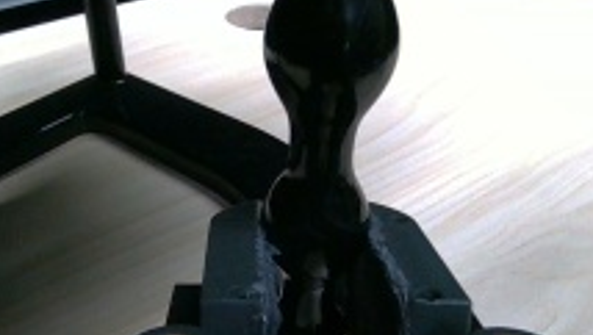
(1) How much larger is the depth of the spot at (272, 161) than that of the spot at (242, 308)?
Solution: 20.2 cm
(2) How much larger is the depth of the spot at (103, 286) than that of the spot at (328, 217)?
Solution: 13.3 cm
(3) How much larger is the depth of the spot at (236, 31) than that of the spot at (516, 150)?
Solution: 11.1 cm
